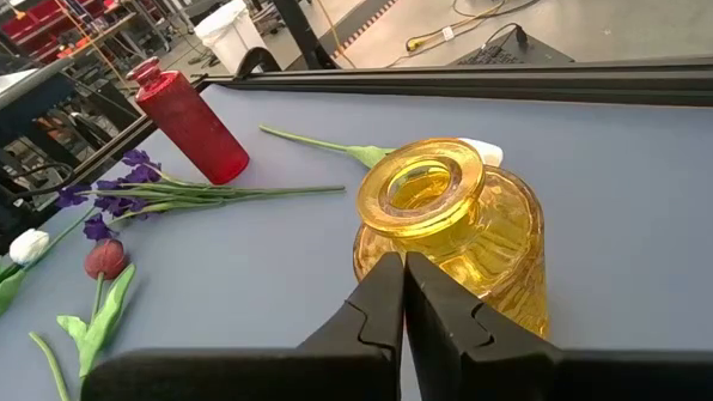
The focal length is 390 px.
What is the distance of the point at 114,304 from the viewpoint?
328mm

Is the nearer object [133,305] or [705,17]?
[133,305]

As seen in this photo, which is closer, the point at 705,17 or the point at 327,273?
the point at 327,273

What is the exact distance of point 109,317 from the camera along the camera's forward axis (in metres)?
0.32

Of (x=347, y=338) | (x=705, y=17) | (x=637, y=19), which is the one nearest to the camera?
(x=347, y=338)

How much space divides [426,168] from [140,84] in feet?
1.12

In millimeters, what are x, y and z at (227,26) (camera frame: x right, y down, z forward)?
(-1092, -1475, 3331)

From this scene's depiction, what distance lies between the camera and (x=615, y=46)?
170.5 centimetres

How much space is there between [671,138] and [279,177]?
0.985ft

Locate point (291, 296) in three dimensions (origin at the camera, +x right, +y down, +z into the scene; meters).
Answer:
(-0.043, 0.063, 0.257)

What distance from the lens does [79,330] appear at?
32.6 cm

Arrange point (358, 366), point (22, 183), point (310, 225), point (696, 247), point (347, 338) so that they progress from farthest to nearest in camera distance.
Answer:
1. point (22, 183)
2. point (310, 225)
3. point (696, 247)
4. point (347, 338)
5. point (358, 366)

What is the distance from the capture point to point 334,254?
266mm

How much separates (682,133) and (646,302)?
110 millimetres

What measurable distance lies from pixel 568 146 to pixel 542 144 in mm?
16

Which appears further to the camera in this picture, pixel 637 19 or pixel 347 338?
pixel 637 19

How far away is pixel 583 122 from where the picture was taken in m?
0.25

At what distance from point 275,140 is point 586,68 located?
11.98 inches

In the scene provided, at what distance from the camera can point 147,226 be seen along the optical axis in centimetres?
42.8

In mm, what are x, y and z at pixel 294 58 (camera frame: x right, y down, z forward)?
(-565, -1310, 3598)

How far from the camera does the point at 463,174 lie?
0.13m

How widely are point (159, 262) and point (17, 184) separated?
438mm

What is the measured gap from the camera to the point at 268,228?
0.32 metres
